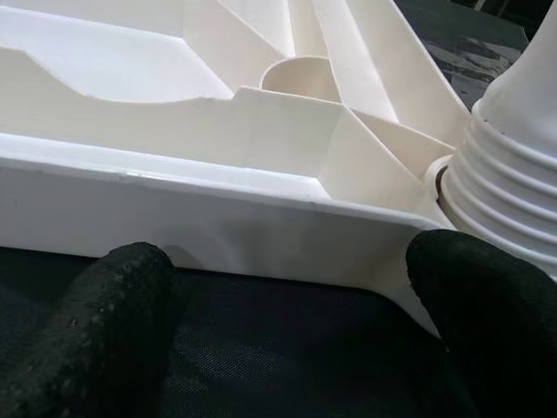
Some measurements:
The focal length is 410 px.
Along the camera's viewing axis, the spot at (67, 328) is 5.9cm out.
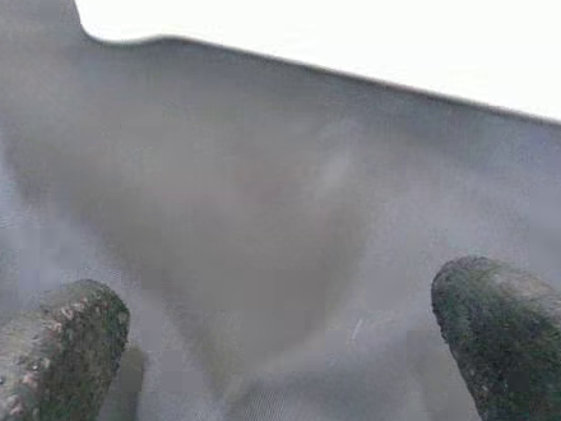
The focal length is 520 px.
Along the camera's viewing axis, the spot at (103, 338) is 8.4cm out.
